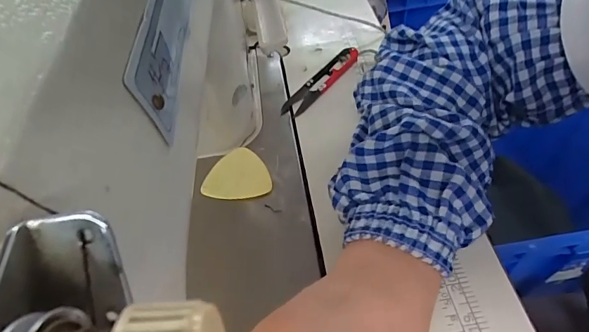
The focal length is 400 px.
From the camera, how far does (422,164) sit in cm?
24.6

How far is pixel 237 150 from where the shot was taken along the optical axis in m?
0.343

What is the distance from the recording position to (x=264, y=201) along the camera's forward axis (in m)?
0.311

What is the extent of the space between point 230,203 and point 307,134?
0.094 metres

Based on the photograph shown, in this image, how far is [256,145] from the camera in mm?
351

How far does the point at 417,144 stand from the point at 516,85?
88 mm

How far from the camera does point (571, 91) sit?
0.892ft

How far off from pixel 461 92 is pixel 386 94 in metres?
0.052

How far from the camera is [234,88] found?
315 mm

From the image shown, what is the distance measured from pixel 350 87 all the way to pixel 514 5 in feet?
0.505

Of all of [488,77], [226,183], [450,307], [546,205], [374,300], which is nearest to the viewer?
[374,300]

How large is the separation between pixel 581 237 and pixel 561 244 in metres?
0.035

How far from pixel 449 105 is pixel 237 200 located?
0.169 metres

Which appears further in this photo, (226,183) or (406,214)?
(226,183)

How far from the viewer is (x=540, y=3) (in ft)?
0.883

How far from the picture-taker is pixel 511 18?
10.79 inches

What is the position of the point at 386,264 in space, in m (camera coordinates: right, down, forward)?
(0.048, 0.051, 0.210)

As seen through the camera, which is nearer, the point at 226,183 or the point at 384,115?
the point at 384,115

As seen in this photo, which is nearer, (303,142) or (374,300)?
(374,300)

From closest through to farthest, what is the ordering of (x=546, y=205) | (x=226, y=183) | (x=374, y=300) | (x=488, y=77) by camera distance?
(x=374, y=300), (x=488, y=77), (x=226, y=183), (x=546, y=205)

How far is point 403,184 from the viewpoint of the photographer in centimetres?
23.7

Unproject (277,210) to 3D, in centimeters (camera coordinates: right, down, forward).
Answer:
(-1.3, 3.4, 30.5)

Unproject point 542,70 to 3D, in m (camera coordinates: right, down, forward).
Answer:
(0.164, -0.063, 0.268)
